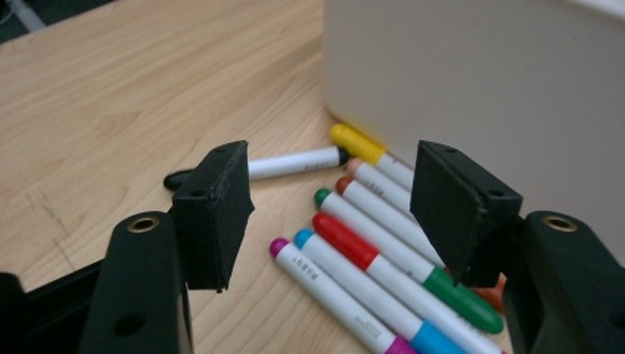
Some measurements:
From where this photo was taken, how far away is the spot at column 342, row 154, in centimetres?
24.0 centimetres.
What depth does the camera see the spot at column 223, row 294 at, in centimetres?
Its depth is about 19.5 centimetres.
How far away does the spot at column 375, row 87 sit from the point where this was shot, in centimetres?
Approximately 20.9 centimetres.
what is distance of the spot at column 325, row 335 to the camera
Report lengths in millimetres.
Maybe 184 millimetres.
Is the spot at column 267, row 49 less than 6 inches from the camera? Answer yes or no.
No.
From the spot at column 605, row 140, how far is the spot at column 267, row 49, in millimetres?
Close to 284 millimetres.
